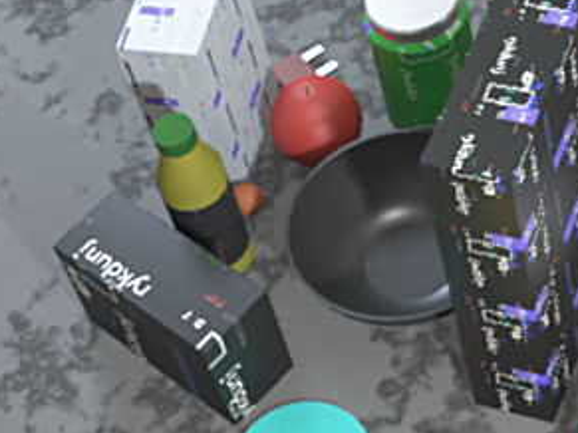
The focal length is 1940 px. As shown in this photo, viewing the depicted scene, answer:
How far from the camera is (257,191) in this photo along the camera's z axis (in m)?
1.47

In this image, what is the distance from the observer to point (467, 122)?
3.755 feet

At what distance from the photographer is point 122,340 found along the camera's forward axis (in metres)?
1.43

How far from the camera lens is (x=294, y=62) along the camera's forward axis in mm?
1556

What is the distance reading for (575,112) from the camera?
121.2cm

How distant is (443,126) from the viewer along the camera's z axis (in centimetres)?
114.6

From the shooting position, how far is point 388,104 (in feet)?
4.87

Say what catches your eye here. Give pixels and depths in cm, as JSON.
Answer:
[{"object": "jar", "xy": [418, 40], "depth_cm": 140.5}, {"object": "bowl", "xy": [370, 233], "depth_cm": 145.0}]

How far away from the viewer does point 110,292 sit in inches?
53.58
